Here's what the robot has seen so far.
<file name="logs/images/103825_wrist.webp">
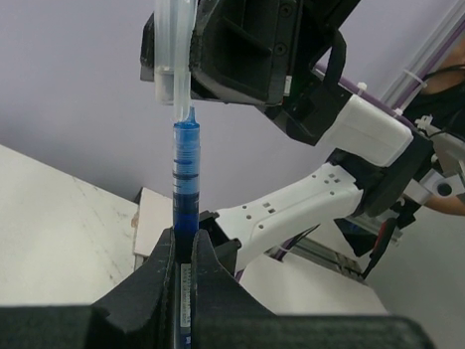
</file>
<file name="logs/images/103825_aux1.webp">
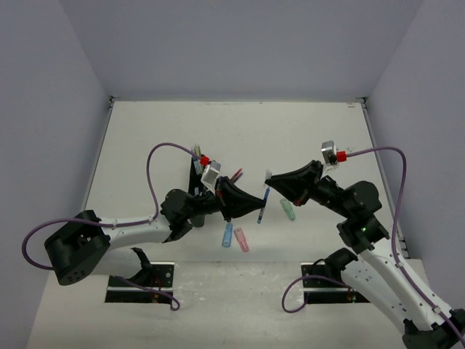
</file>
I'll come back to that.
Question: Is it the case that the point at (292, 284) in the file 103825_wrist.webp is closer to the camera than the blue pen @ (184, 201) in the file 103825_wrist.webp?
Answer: No.

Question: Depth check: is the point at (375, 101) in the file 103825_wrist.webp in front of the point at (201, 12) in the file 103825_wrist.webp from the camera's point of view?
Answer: No.

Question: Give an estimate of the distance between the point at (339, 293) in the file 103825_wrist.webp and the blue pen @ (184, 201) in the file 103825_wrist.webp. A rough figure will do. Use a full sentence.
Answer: The distance from the point at (339, 293) in the file 103825_wrist.webp to the blue pen @ (184, 201) in the file 103825_wrist.webp is 79 cm.

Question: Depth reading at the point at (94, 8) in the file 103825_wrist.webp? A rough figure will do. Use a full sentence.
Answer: Judging by eye, the point at (94, 8) in the file 103825_wrist.webp is 59 cm from the camera.

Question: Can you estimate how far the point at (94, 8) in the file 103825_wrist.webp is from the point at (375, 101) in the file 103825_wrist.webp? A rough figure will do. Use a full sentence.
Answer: distance from the point at (375, 101) in the file 103825_wrist.webp to the point at (94, 8) in the file 103825_wrist.webp is roughly 43 cm

